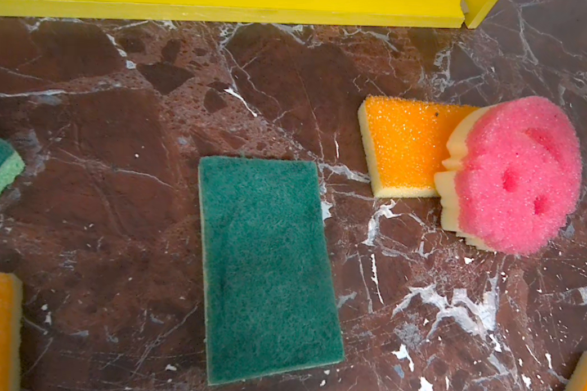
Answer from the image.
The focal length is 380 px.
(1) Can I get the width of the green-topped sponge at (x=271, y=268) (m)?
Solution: 0.070 m
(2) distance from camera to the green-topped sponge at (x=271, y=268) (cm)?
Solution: 21.1 cm
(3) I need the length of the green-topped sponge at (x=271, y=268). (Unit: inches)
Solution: 4.5 in
